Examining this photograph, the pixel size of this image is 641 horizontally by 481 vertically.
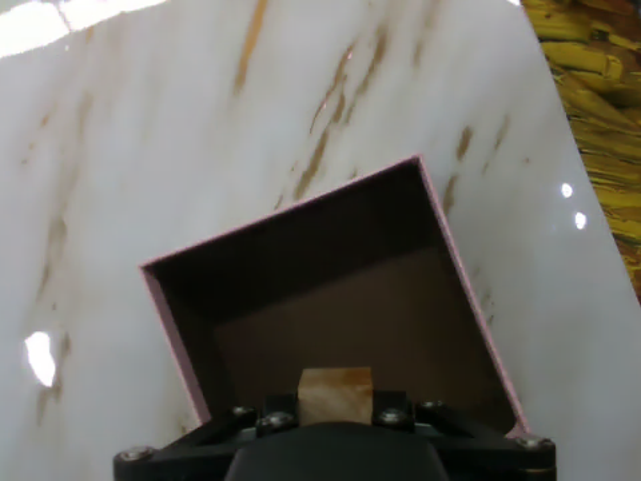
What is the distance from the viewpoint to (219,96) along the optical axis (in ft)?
1.171

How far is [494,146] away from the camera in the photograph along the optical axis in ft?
1.135

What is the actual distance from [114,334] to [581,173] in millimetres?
288

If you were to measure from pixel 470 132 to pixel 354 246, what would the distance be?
0.094 metres

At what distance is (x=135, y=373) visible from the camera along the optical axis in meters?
0.362

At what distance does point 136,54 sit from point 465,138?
0.199 meters

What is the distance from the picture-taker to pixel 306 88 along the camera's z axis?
35.4 centimetres

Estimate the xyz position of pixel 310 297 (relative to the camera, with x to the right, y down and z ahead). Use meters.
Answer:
(-0.006, 0.033, 0.352)

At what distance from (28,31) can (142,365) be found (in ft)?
0.681

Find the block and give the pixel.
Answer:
(335, 393)

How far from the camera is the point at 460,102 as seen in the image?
347mm

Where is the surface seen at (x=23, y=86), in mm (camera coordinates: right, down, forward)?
(-175, -91, 364)

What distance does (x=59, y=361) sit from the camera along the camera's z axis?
1.195 feet

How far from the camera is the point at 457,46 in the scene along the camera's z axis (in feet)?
1.137

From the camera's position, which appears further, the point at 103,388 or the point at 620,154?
the point at 103,388

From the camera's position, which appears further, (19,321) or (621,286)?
(19,321)

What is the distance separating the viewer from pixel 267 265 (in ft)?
1.158
